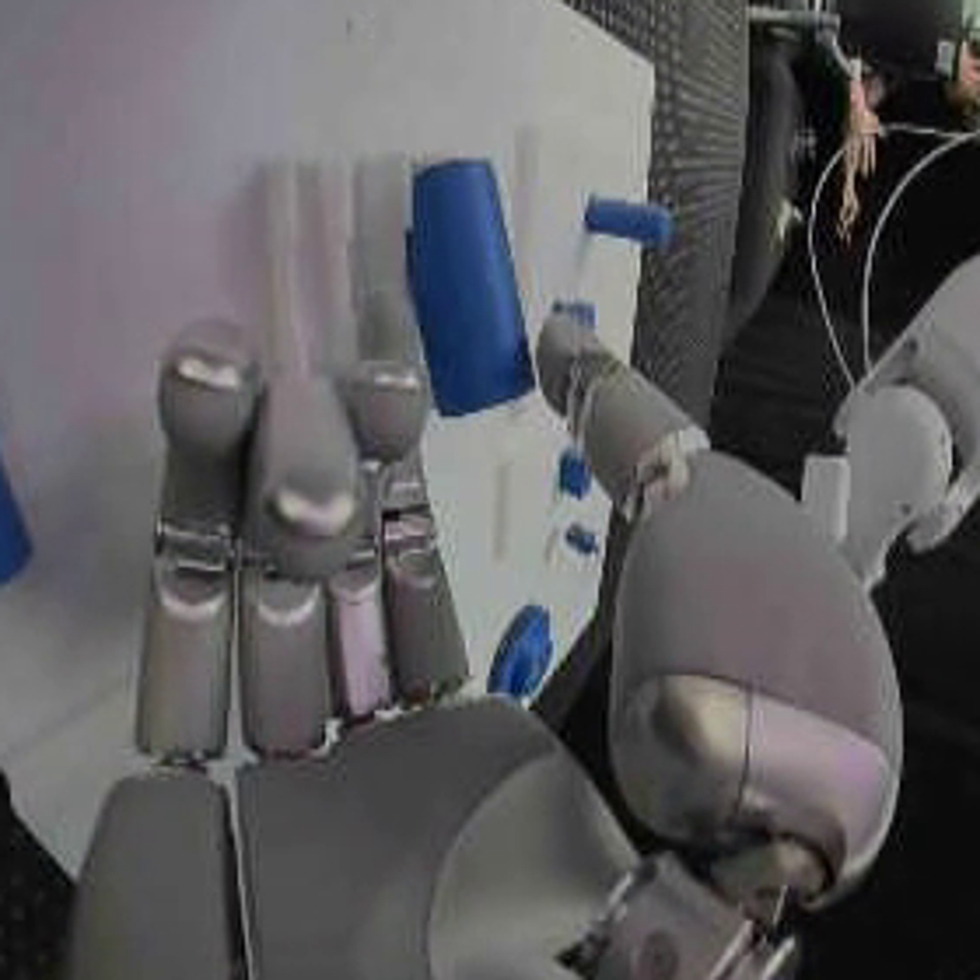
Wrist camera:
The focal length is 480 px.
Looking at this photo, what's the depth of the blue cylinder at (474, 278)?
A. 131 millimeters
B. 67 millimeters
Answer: A
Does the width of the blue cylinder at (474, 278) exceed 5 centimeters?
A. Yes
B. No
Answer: B
